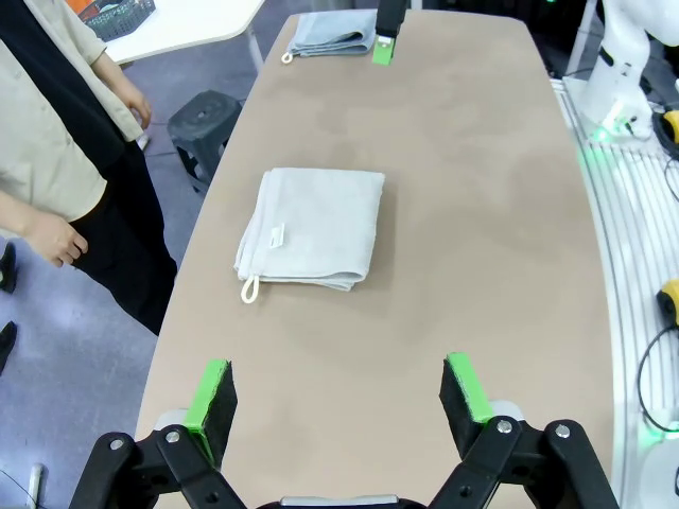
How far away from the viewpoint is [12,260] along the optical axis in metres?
1.766

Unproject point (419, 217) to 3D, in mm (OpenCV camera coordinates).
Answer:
(111, -61, 517)

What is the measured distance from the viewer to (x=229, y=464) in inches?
15.59

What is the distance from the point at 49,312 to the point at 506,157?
6.854 ft

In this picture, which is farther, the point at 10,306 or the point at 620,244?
the point at 10,306

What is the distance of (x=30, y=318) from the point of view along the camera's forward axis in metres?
1.593

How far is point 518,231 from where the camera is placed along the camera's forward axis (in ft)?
1.602

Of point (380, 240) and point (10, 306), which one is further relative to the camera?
point (10, 306)

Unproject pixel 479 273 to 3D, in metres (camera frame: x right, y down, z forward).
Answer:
(0.179, 0.013, 0.469)

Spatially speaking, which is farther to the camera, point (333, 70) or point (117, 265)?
point (117, 265)

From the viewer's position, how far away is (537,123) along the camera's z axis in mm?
577

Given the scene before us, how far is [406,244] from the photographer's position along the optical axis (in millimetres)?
501

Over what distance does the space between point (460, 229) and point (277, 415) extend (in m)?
0.333

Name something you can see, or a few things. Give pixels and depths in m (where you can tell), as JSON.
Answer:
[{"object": "dark mesh basket", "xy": [117, 16]}, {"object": "dark stool", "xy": [211, 117], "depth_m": 1.404}, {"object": "towel", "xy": [330, 32], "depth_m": 0.737}]

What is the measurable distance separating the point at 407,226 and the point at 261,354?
0.833ft

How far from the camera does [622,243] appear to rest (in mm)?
600

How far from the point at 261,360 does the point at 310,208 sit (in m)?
0.217

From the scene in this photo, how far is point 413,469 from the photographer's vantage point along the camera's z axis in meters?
0.373
